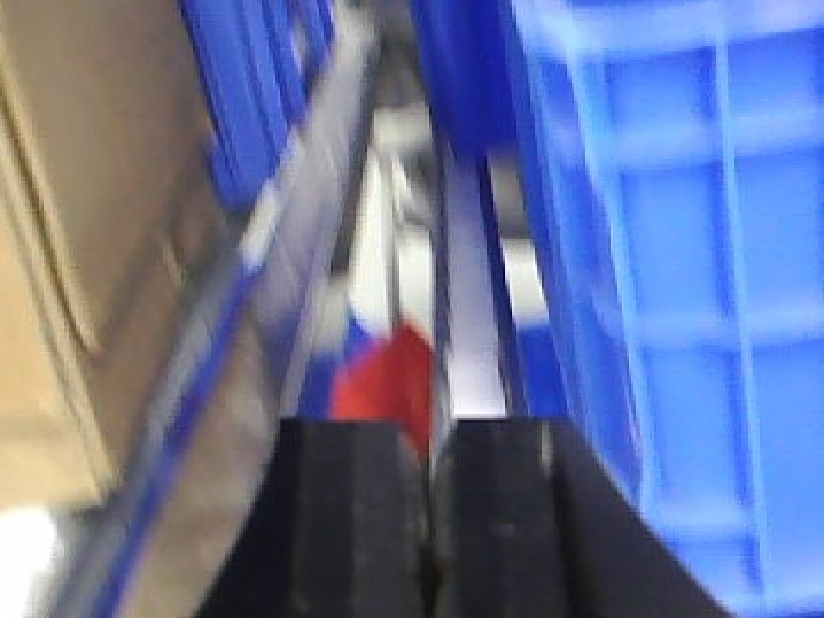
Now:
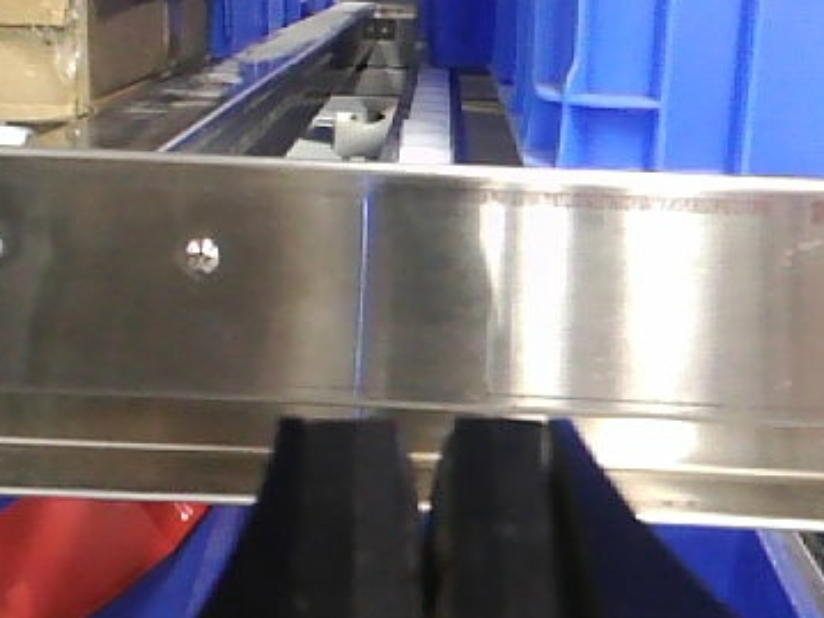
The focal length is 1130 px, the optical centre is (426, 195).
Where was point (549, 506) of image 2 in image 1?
on the gripper
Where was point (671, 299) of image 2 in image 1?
out of view
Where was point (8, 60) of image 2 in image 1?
[12, 451]
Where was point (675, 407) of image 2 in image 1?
out of view
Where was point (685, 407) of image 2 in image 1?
out of view
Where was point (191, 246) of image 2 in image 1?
out of view
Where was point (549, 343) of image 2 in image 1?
out of view
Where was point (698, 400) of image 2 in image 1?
out of view
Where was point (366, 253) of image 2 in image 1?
out of view
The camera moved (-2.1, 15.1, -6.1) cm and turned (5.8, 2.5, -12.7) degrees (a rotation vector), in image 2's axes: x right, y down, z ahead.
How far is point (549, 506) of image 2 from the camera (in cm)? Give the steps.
In image 1: it moves with the camera, so can't triangulate
Depth by eye ≈ 9.8 cm
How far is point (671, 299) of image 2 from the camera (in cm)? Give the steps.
In image 1: out of view, so can't triangulate
Depth by eye ≈ 29.7 cm
